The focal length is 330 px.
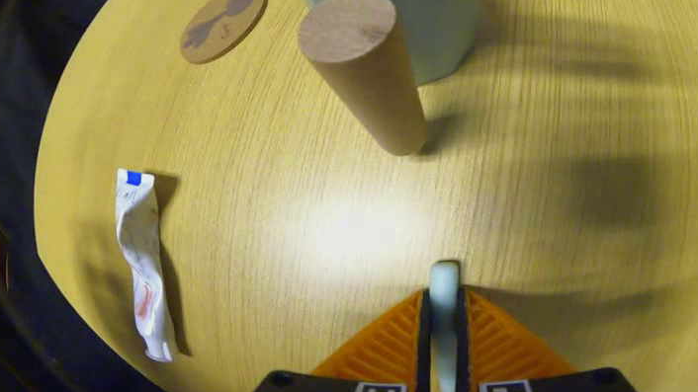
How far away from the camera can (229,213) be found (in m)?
0.173

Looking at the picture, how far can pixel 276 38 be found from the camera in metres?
0.175

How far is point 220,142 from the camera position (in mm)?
180

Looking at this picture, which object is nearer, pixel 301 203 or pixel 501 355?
pixel 501 355

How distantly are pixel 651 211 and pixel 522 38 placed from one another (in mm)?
123

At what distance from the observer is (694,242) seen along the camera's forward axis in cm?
8.7

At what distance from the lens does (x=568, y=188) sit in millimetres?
116

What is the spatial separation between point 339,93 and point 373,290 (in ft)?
0.346

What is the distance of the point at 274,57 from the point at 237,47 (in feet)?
0.126

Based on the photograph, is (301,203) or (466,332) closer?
(466,332)

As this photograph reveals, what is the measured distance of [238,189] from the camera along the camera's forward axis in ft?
0.565

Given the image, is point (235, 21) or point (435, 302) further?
point (235, 21)

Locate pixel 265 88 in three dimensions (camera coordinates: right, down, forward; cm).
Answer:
(-5.2, -6.8, 17.3)

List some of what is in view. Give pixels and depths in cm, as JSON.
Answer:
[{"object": "toothbrush", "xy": [443, 285], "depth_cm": 12.7}]

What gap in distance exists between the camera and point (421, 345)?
0.098m

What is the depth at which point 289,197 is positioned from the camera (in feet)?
0.528

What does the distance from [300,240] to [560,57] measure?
0.169 meters

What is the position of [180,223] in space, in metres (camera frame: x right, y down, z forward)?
(-0.113, 0.023, 0.188)
